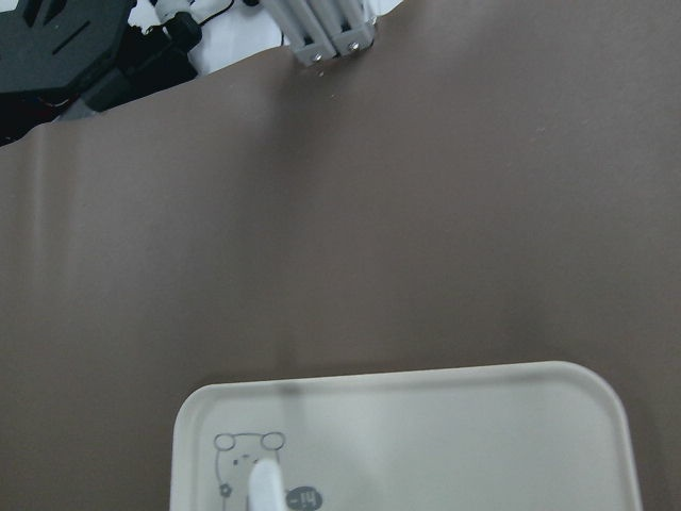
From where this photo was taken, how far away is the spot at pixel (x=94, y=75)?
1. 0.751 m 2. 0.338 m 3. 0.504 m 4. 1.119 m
3
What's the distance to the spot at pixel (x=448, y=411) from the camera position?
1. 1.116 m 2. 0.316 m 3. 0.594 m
2
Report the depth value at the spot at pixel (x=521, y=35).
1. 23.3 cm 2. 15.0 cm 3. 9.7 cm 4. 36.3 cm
4
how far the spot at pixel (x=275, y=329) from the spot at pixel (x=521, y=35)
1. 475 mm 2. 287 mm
2
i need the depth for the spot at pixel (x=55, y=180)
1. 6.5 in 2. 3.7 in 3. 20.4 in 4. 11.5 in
3
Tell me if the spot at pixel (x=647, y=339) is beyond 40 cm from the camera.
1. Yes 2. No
2
